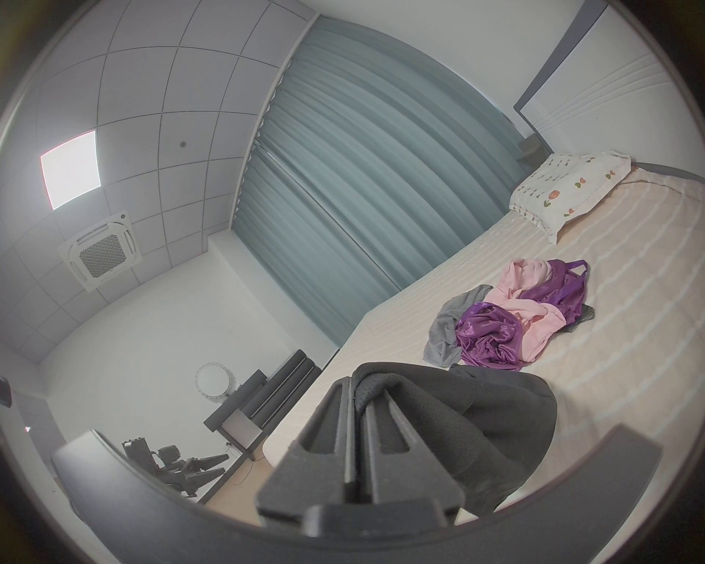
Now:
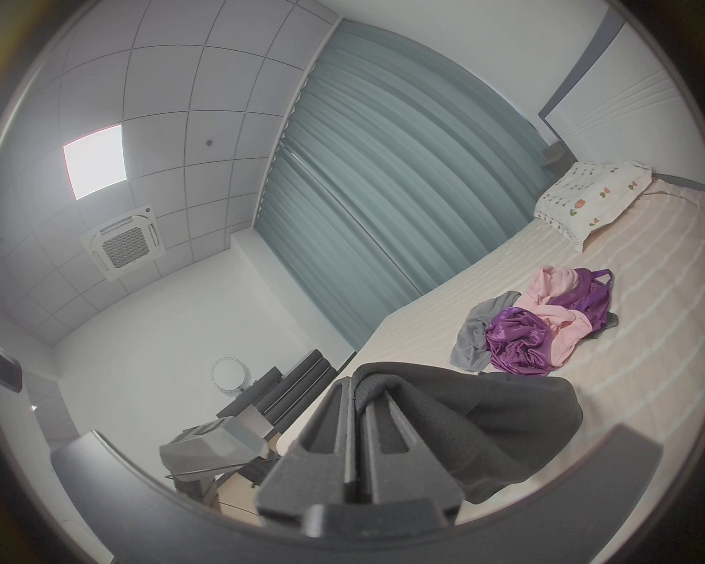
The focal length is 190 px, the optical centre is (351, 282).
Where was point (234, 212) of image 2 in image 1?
[210, 213]
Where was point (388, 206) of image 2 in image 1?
[364, 204]
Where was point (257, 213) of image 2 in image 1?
[234, 214]
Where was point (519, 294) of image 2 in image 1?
[491, 288]
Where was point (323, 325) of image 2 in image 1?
[306, 325]
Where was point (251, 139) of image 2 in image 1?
[226, 139]
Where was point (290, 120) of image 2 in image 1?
[265, 119]
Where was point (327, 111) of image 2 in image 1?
[302, 109]
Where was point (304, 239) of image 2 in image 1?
[282, 239]
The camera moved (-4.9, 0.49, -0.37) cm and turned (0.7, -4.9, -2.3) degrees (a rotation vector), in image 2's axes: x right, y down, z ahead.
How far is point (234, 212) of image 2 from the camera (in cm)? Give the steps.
Same point in image 1: (210, 213)
Lens distortion: too large to triangulate
Depth by eye ≈ 254.2 cm
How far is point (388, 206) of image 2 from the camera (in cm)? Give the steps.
Same point in image 1: (364, 204)
Lens distortion: small
Corrected for the turn = (364, 204) rotated by (-0.7, 4.9, 2.3) degrees = (383, 207)
Disparity in x = 383 − 388 = -5 px, too small to triangulate
Depth by eye ≈ 170.5 cm
